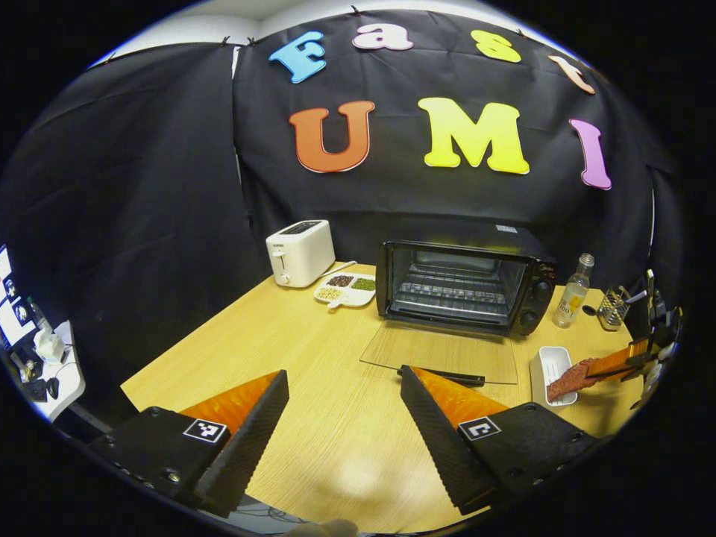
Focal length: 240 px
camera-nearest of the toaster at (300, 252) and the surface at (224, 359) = the surface at (224, 359)
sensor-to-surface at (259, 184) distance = 76 centimetres
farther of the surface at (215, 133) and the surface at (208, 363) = the surface at (215, 133)
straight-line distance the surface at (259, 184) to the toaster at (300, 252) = 42 centimetres
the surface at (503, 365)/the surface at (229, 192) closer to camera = the surface at (503, 365)
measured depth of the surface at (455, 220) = 68 centimetres
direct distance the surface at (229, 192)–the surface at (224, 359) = 66 centimetres
